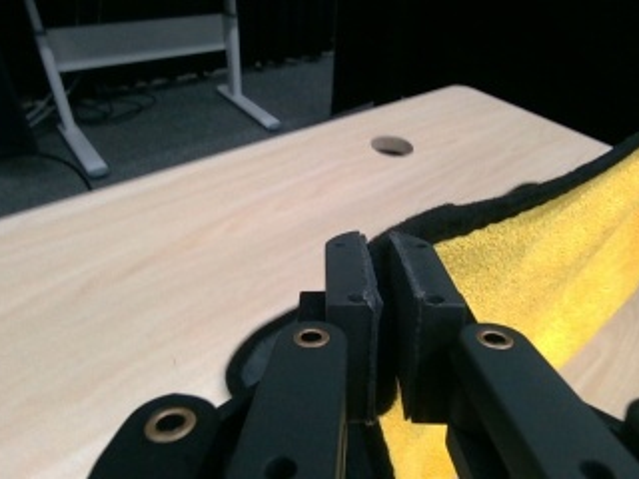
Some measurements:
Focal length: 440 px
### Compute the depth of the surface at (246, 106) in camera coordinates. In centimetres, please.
Estimated at 217.7 cm.

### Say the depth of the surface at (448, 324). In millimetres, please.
Close to 73 mm.

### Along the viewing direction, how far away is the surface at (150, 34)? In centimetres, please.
That's 187.7 cm.

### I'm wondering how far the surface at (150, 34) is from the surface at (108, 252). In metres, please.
About 1.862 m.

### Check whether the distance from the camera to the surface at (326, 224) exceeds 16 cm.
yes

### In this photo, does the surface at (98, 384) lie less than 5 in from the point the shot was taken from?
no

